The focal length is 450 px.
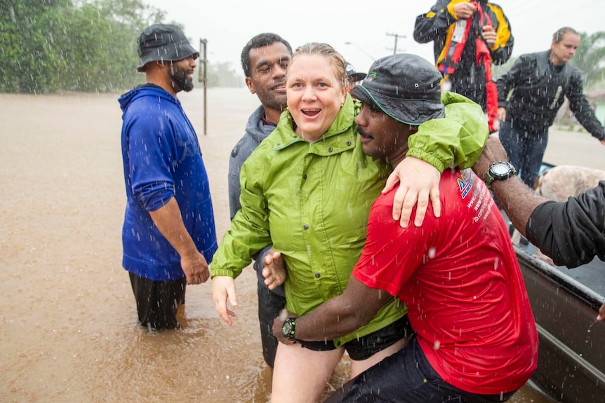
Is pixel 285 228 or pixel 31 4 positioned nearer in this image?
pixel 285 228

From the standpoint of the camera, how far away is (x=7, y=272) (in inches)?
208

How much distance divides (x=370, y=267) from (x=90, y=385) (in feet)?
9.37

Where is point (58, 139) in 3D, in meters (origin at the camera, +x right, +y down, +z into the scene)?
(-7.55, -1.93, 14.08)

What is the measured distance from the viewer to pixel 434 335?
80.0 inches

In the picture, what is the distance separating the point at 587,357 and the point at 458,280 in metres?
1.60

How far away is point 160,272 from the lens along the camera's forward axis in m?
3.65

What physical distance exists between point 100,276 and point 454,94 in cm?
461

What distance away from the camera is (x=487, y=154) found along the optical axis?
2.24 metres

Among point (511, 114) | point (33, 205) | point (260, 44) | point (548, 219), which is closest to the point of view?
point (548, 219)

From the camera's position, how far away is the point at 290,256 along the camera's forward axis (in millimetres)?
2303

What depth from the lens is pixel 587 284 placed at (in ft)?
14.4

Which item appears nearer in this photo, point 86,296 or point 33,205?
point 86,296

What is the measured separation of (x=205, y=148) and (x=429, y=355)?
13003mm

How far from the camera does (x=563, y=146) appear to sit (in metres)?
18.5

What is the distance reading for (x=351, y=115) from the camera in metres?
2.32

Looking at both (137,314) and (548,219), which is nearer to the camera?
(548,219)

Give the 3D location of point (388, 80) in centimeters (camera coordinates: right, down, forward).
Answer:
(37, -52, 195)

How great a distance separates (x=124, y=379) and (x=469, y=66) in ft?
14.1

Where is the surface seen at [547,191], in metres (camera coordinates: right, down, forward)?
(2.62, -0.10, 4.85)

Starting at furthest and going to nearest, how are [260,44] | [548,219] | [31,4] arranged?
1. [31,4]
2. [260,44]
3. [548,219]

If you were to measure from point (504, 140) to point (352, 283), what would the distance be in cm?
482

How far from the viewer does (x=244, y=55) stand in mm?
3275
